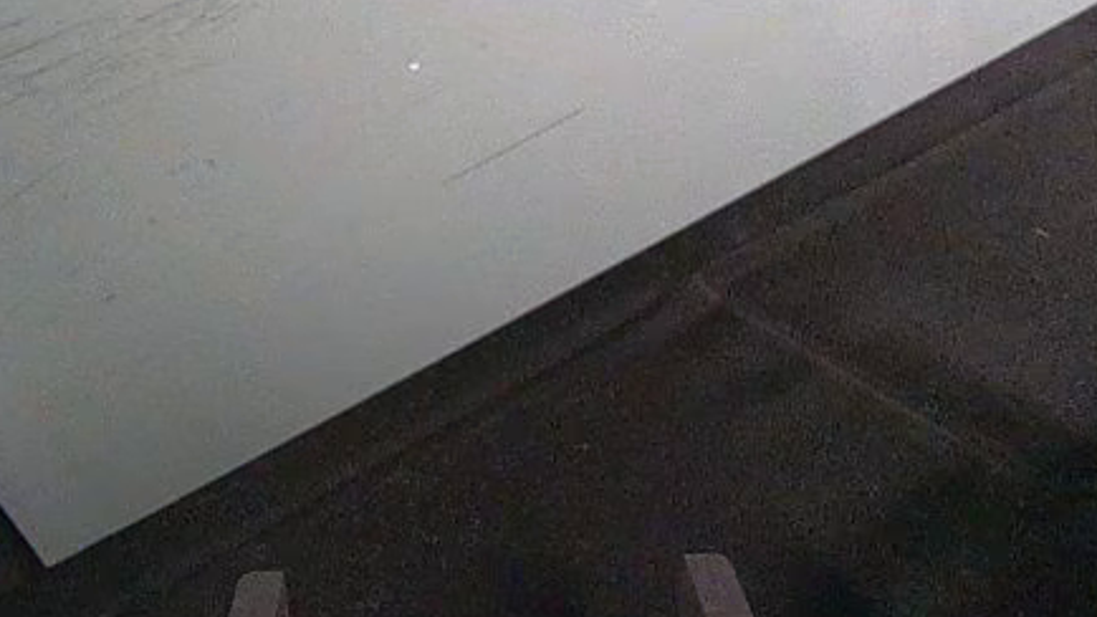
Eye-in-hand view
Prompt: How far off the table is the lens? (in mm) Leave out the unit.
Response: 276

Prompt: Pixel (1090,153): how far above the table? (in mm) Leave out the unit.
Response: 0

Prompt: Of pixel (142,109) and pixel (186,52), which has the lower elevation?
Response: pixel (142,109)

